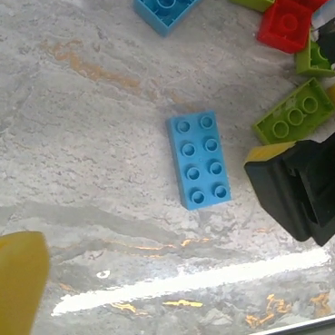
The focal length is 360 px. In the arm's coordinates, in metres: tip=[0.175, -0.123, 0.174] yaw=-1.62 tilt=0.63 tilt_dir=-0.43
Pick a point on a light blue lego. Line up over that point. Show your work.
Light blue lego: pixel (199, 160)
Spot straight below the gripper: (142, 197)
Offset right in the picture ≈ 0.036 m
Offset up in the picture ≈ 0.025 m
Picture right, in the arm's axes = (cos(yaw), sin(yaw)) = (cos(-1.62), sin(-1.62)) = (-0.049, -0.999)
Picture up, in the arm's axes = (-sin(yaw), cos(yaw)) = (0.999, -0.049)
Move = offset right × picture right + offset up × picture up = 0.036 × (-0.049, -0.999) + 0.025 × (0.999, -0.049) = (0.023, -0.037) m
New position = tip + move = (0.175, -0.123) + (0.023, -0.037) = (0.198, -0.160) m
Distance to move = √(0.023² + (-0.037)²) = 0.044 m
Already lined up (within 0.02 m)? 0.044 ≥ 0.02, so no
